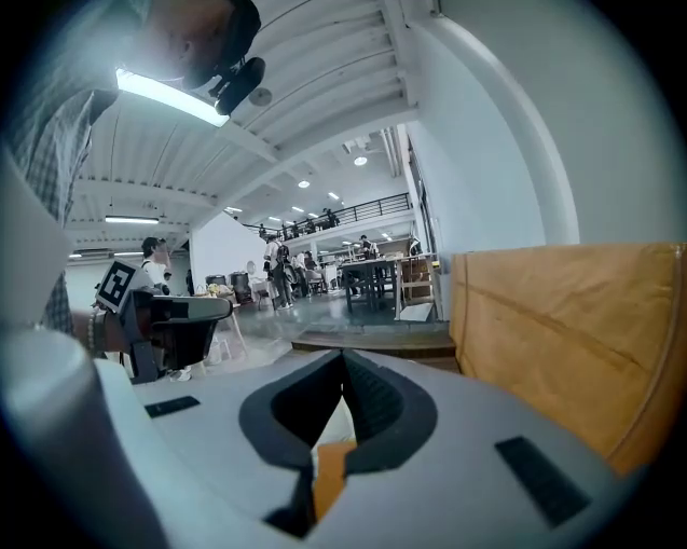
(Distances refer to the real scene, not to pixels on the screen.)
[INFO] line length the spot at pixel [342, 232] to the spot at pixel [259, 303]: 4.24 m.
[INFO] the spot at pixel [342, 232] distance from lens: 6.47 m.
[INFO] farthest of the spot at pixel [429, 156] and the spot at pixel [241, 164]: The spot at pixel [241, 164].
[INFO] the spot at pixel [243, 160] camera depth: 1.94 m.
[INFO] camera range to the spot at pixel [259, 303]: 3.56 m.
